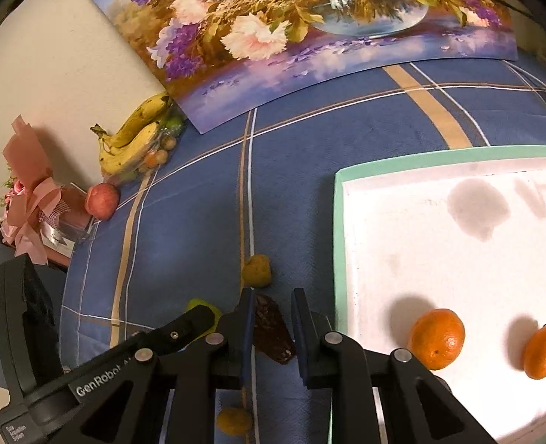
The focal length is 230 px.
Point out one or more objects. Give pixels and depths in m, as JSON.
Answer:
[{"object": "dark wrinkled fruit", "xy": [271, 332], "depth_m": 0.133}, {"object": "white tray", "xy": [339, 241], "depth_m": 0.136}]

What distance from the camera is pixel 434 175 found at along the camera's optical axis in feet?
0.455

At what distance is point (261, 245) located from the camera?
19.2cm

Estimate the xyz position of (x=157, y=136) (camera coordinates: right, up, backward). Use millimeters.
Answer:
(-187, 143, -324)

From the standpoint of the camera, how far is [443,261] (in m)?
0.120

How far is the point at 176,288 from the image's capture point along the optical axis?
0.713ft

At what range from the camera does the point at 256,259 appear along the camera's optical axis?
0.172m

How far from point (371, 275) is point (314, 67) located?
259 mm

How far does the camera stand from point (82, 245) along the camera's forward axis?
442 mm

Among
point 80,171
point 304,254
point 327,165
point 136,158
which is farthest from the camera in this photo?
point 80,171

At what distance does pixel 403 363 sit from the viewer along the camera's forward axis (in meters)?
0.057

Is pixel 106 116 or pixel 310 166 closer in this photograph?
pixel 310 166

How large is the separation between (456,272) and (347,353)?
0.350 feet

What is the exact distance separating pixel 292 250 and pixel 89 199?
0.441 meters

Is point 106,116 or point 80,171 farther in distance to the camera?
point 80,171

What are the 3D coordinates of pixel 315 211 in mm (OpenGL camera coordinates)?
(34, 9, -182)

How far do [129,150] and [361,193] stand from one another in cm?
36.7

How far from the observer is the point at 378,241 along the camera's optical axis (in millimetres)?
148
